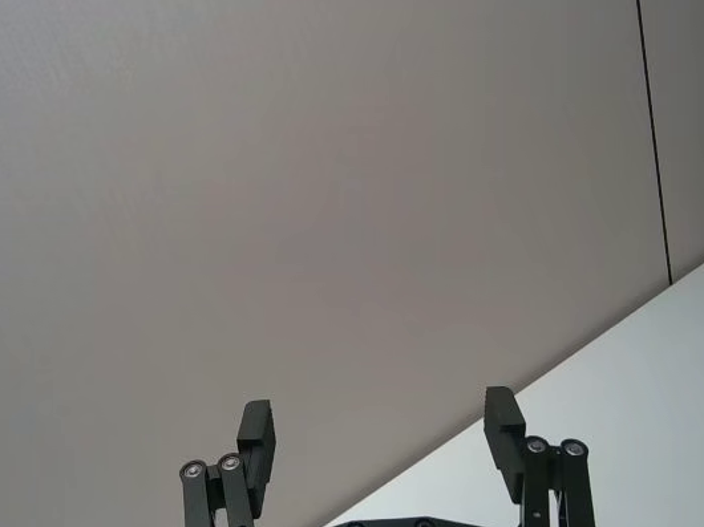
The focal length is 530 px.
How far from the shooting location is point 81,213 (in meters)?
0.281

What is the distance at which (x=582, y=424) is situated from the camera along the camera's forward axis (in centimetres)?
41.2

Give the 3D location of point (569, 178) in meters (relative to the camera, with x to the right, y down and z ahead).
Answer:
(0.196, -0.077, 0.467)

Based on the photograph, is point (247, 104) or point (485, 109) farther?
point (485, 109)

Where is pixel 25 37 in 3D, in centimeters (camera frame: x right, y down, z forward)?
(-16.4, -11.3, 25.4)

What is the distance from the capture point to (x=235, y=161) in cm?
31.7

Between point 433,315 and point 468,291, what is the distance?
0.124 ft

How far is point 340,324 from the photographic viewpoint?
0.375m

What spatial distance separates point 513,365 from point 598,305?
121 millimetres

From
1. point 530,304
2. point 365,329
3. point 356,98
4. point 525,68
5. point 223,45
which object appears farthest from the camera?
point 530,304

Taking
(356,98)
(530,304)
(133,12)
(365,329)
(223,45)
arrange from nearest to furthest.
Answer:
(133,12) → (223,45) → (356,98) → (365,329) → (530,304)

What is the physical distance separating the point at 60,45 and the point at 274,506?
31.6cm

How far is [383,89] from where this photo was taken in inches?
14.16

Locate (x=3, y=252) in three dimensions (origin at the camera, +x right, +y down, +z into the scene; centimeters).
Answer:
(-17.9, -0.5, 26.6)

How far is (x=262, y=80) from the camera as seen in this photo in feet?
1.041

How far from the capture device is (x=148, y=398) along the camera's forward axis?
317mm

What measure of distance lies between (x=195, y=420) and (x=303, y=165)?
0.176m

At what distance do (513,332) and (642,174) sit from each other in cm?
22.0

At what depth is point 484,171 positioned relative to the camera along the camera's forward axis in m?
0.418

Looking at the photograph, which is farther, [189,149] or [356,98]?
[356,98]

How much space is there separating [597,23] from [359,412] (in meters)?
0.393

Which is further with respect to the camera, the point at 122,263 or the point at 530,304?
the point at 530,304

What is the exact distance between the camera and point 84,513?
30.9 centimetres
